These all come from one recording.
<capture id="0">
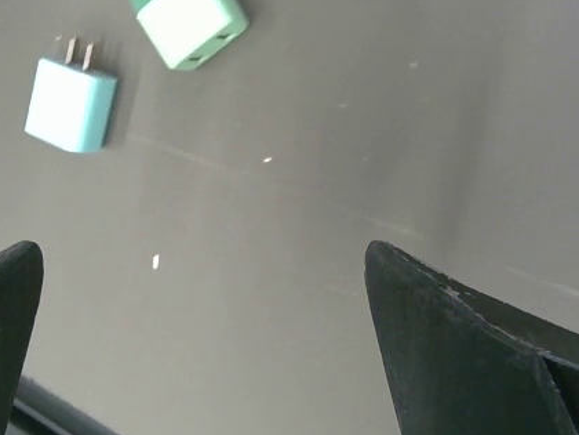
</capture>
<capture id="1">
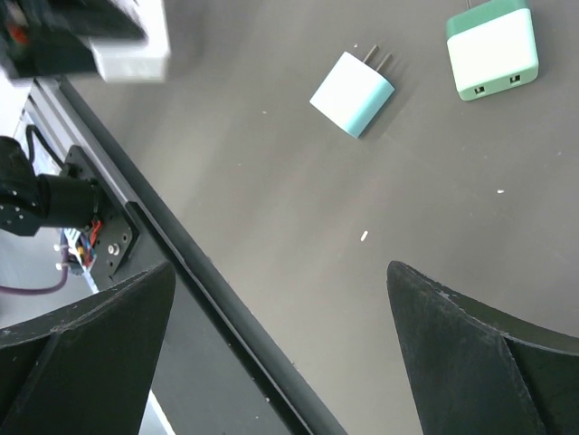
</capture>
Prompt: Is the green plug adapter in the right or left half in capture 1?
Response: Right

